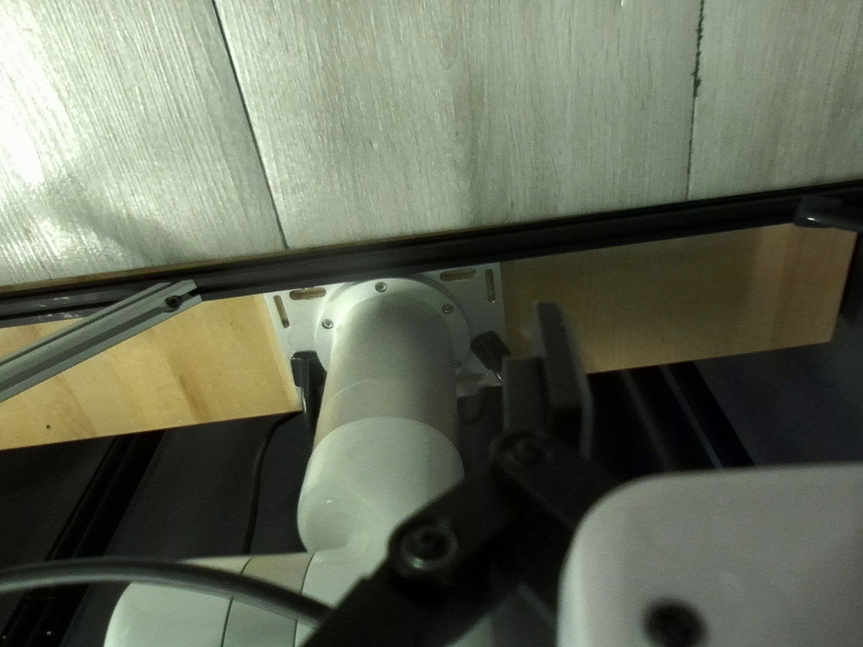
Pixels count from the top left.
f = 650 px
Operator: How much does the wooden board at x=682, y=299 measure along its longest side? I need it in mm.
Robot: 287 millimeters
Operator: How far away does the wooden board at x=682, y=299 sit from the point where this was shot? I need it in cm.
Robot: 54.0 centimeters
